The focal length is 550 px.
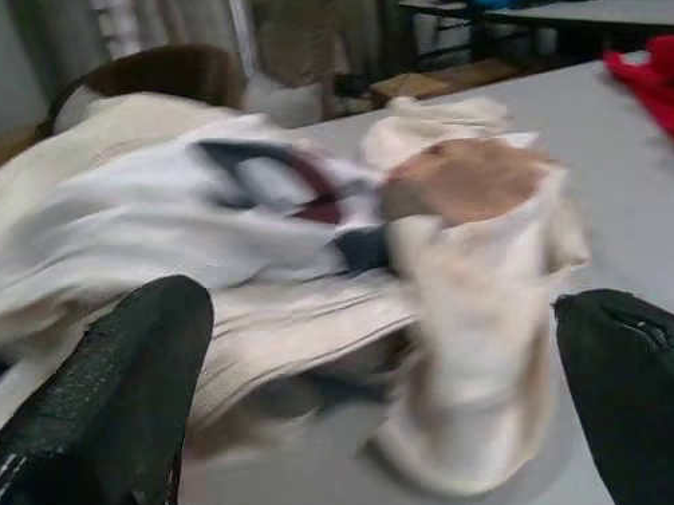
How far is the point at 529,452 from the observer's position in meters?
0.226

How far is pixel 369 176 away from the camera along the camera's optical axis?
0.346 metres

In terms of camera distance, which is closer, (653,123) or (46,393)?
(46,393)

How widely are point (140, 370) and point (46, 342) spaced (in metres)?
0.222

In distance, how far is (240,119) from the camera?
44.7 cm

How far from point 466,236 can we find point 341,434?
0.426 feet

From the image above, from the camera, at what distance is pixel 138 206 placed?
0.835 feet

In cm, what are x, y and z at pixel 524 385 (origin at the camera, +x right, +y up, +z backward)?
(8.6, -6.1, -24.9)

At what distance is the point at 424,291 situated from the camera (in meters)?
0.262

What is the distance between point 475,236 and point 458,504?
0.149 meters

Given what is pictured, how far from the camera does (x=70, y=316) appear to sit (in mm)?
246

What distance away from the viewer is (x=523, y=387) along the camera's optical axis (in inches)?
9.78

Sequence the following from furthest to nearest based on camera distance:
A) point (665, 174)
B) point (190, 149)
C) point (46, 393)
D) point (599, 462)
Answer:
point (665, 174)
point (190, 149)
point (599, 462)
point (46, 393)

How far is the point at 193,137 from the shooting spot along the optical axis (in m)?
0.358

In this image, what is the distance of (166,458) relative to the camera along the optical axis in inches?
3.17

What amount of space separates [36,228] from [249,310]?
0.110 meters

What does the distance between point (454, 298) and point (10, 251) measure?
0.702 ft

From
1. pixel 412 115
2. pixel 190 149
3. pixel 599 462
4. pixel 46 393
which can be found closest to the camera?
pixel 46 393

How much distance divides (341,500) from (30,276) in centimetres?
17.1

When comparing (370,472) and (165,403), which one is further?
(370,472)

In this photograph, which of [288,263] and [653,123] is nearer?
[288,263]

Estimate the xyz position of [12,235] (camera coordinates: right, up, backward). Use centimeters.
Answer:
(-15.6, 0.8, -26.4)

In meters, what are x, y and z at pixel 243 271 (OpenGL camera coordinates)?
(-0.046, -0.009, -0.267)
